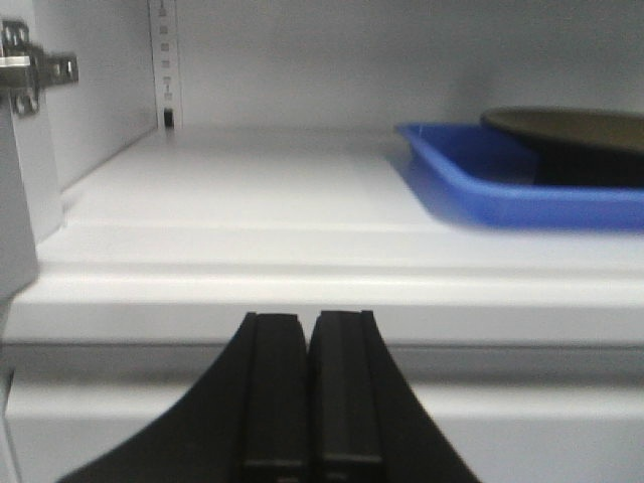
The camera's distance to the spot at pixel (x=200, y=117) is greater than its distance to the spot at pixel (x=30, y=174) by 0.371 m.
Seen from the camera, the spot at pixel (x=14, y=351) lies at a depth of 0.240 m.
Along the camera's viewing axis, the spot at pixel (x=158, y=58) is 0.599 m out.
